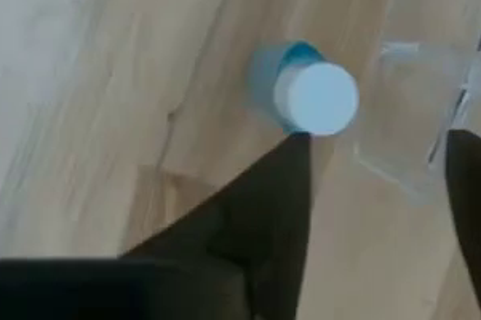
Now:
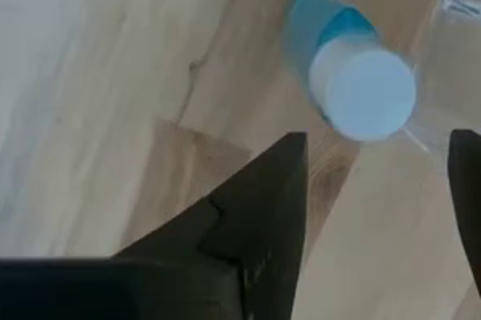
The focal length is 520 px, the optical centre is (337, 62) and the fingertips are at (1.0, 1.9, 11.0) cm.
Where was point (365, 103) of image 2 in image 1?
[318, 103]
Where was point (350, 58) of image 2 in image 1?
[303, 71]
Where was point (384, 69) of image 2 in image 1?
[331, 76]
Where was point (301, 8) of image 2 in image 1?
[262, 56]
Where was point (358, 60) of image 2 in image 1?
[309, 71]
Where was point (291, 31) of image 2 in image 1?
[254, 78]
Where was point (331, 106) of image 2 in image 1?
[293, 110]
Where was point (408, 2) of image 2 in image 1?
[351, 53]
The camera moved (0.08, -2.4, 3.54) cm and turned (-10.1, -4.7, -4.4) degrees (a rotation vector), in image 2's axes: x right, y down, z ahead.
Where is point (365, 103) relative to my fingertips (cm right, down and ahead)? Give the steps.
Same point in image 1: (318, 103)
Lens distortion: small
Corrected for the turn = (318, 103) rotated by (10.1, 4.7, 4.4) degrees = (361, 11)
Parallax in y = 11 - 103 = -92 px
Pixels from centre = 11 - 62 = -51 px
Depth = (focal length * move down - pixels from centre * move ahead) / parallax = (520 * (-2.4) - (-51) * 3.54) / (-92) = (-1248 - (-180.54)) / (-92) = -1067.46 / (-92) = 11.6 cm
Right of the camera = (x - centre x) * depth / focal length = (365 - 337) * 11.6 / 520 = 0.6 cm
Down from the camera = (y - centre y) * depth / focal length = (103 - 62) * 11.6 / 520 = 0.9 cm
From the fingertips = (right, down, depth) - fingertips = (0.6, 0.9, 11.6) - (1.0, 1.9, 11.0) = (-0.4, -1.0, 0.6) cm
Would the fingertips close on that exact spot? maybe
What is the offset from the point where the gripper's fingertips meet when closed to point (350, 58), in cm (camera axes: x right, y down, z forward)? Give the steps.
Same point in image 1: (303, 71)
Lens distortion: small
Corrected for the turn = (303, 71) rotated by (10.1, 4.7, 4.4) degrees = (349, -22)
Parallax in y = -22 - 58 = -80 px
Pixels from centre = -22 - 62 = -84 px
Depth = (focal length * move down - pixels from centre * move ahead) / parallax = (520 * (-2.4) - (-84) * 3.54) / (-80) = (-1248 - (-297.36)) / (-80) = -950.64 / (-80) = 11.9 cm
Right of the camera = (x - centre x) * depth / focal length = (350 - 337) * 11.9 / 520 = 0.3 cm
Down from the camera = (y - centre y) * depth / focal length = (58 - 62) * 11.9 / 520 = -0.1 cm
From the fingertips = (right, down, depth) - fingertips = (0.3, -0.1, 11.9) - (1.0, 1.9, 11.0) = (-0.7, -2.0, 0.9) cm
Would the fingertips close on that exact spot? no
